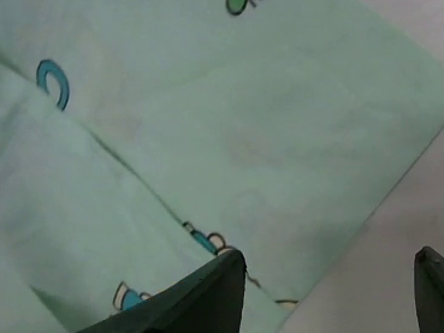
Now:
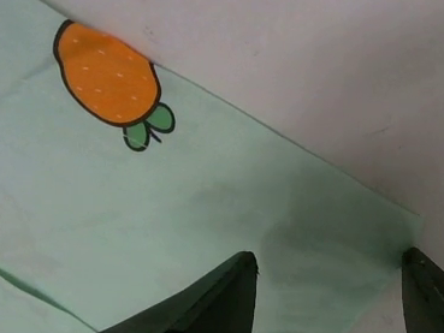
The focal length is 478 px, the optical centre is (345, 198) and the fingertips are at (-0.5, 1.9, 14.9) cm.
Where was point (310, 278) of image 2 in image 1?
[354, 151]
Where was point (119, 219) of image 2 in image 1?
[205, 83]
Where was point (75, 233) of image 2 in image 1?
[164, 98]
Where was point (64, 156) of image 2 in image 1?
[172, 20]
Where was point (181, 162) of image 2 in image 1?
[268, 25]
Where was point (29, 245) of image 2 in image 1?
[121, 106]
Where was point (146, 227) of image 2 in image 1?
[225, 89]
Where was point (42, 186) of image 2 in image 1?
[148, 50]
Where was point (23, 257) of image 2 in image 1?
[113, 118]
